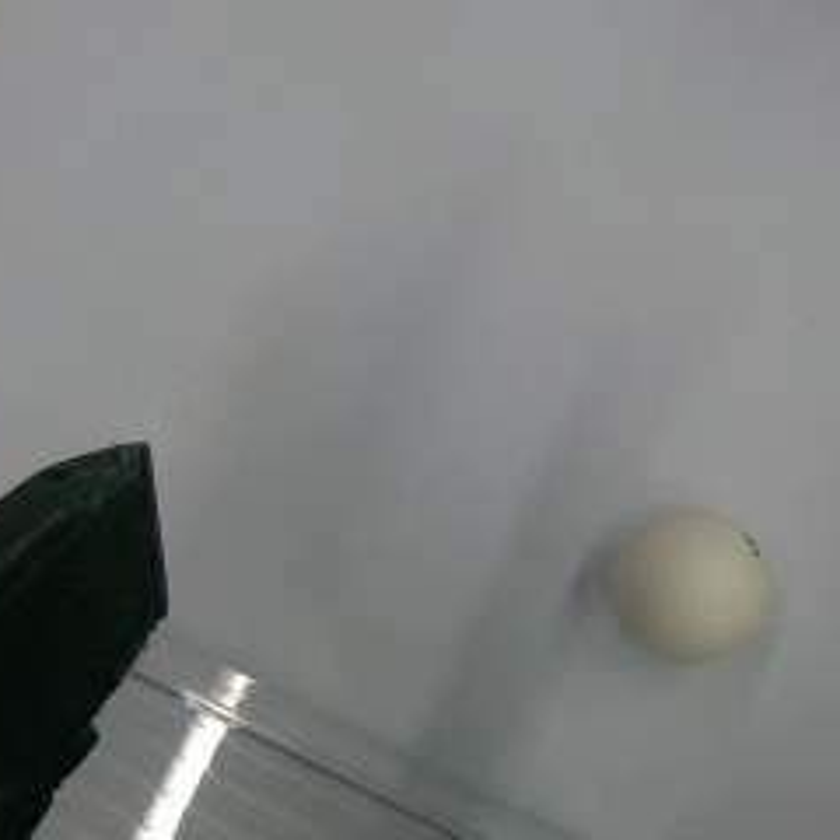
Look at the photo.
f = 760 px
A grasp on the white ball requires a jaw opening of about 37 mm.
